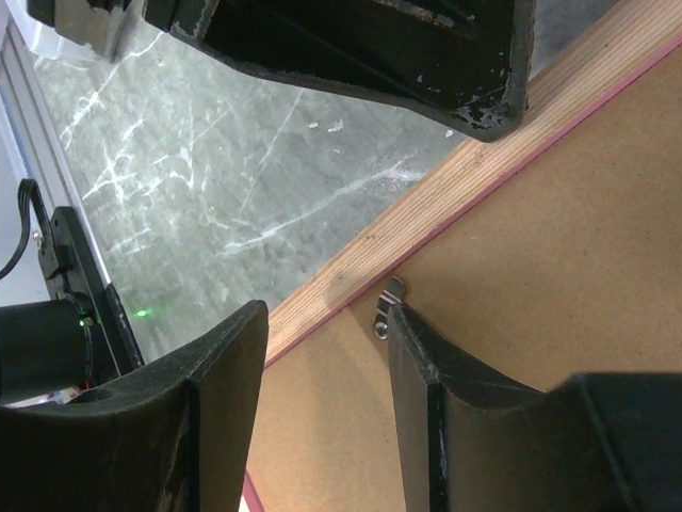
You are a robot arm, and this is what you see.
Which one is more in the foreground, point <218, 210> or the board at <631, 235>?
the board at <631, 235>
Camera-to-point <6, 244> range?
roughly 466 millimeters
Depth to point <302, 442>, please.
roughly 196 millimeters
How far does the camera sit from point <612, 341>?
roughly 116 millimeters
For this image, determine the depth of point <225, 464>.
roughly 96 millimeters
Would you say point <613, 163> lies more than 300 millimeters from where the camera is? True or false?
false
